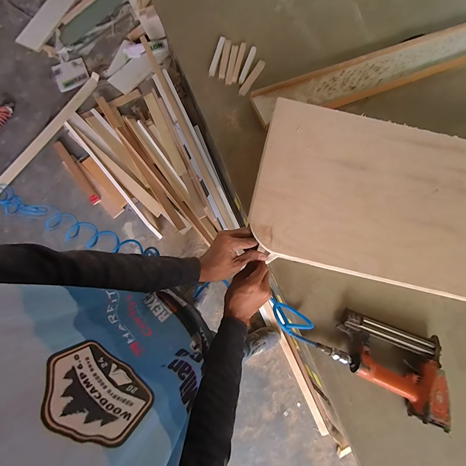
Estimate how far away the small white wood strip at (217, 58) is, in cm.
72.2
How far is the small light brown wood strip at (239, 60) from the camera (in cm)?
72.3
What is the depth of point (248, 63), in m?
0.72
